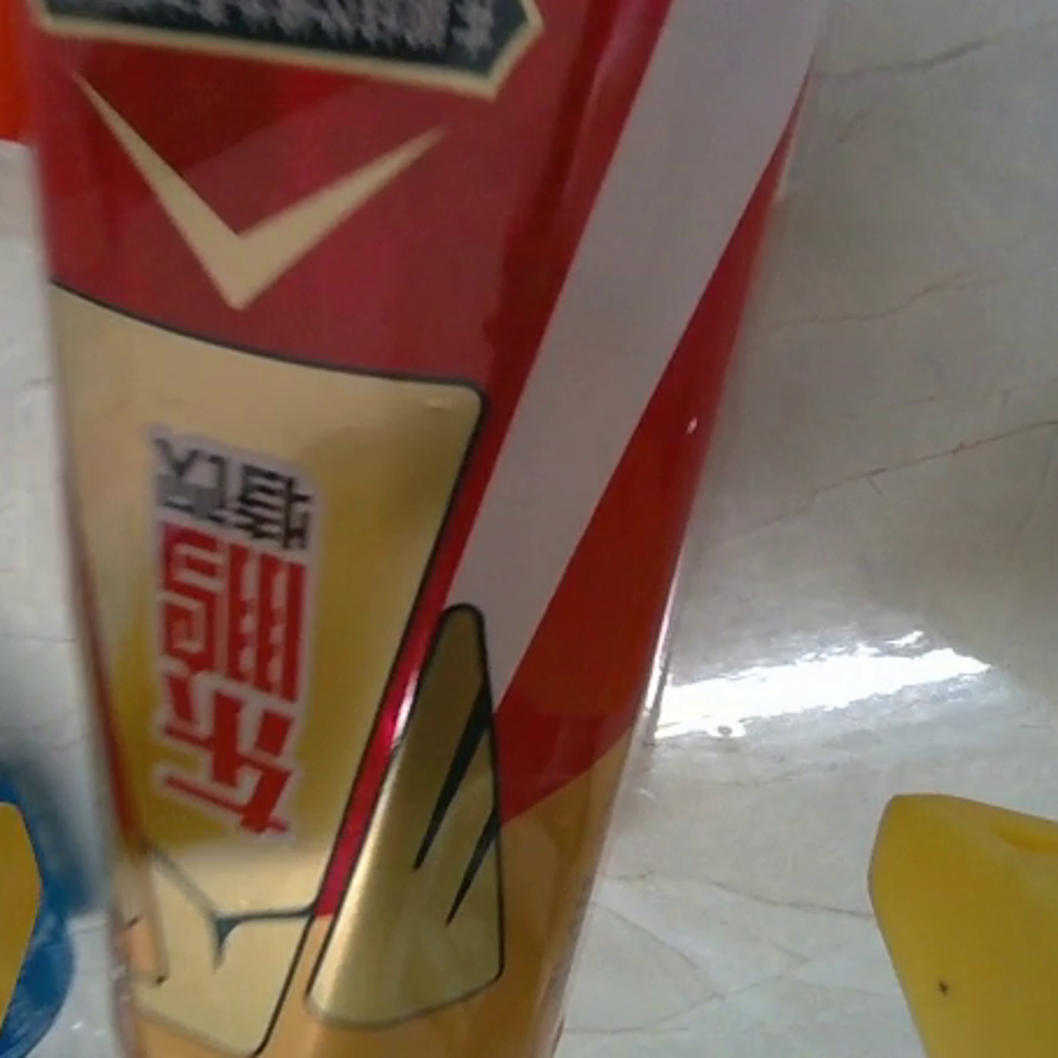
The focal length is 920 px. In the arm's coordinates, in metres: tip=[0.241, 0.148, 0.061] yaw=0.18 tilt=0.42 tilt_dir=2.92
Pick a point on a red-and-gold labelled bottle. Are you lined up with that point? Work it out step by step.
Red-and-gold labelled bottle: pixel (376, 523)
Spot straight below the gripper: (448, 847)
Error right in the image ≈ 0.001 m
Error up in the image ≈ 0.038 m
Image right, in the arm's axes = (cos(yaw), sin(yaw)) = (cos(0.18), sin(0.18)) = (0.984, 0.179)
Image up, in the arm's axes = (-sin(yaw), cos(yaw)) = (-0.179, 0.984)
Move = error right · image right + error up · image up = 0.001 · (0.984, 0.179) + 0.038 · (-0.179, 0.984) = (-0.006, 0.038) m
Goal = tip + move = (0.241, 0.148) + (-0.006, 0.038) = (0.235, 0.186) m
Length of the move = √((-0.006)² + 0.038²) = 0.038 m
Lined up (within 0.02 m)? 0.038 ≥ 0.02, so no
